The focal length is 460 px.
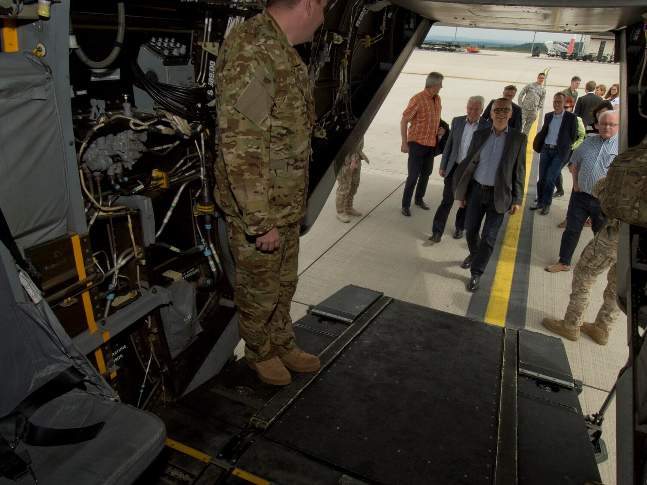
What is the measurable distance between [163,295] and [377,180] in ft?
20.3

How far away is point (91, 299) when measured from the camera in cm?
210

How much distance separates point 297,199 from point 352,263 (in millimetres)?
3024

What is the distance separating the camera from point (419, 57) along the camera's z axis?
29406 millimetres

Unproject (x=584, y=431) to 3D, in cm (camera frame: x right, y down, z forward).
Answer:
(137, 99, 236)

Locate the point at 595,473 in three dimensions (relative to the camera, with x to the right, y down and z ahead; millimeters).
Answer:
(1254, 1064, 2074)

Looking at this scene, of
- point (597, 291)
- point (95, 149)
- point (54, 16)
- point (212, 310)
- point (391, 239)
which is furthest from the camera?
point (391, 239)

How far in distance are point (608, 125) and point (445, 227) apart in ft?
8.02

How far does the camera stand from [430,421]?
2.30 metres

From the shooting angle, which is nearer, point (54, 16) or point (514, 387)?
point (54, 16)

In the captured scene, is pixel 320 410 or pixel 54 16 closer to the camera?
pixel 54 16

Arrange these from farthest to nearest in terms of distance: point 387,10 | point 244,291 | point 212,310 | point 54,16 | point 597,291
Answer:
point 597,291, point 387,10, point 212,310, point 244,291, point 54,16

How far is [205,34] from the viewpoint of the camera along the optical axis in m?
2.48

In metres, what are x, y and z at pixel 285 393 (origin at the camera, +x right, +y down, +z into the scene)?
(-0.20, 0.79, 2.45)

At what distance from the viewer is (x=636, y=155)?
8.21 feet

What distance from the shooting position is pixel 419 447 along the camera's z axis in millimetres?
2124

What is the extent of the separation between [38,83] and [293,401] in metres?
1.76

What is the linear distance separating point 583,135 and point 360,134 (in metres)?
3.72

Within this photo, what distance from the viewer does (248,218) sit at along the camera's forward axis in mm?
2153

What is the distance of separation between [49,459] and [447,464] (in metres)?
1.55

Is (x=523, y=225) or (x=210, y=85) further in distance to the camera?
(x=523, y=225)

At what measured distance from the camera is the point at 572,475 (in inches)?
81.2

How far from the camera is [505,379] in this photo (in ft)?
8.96
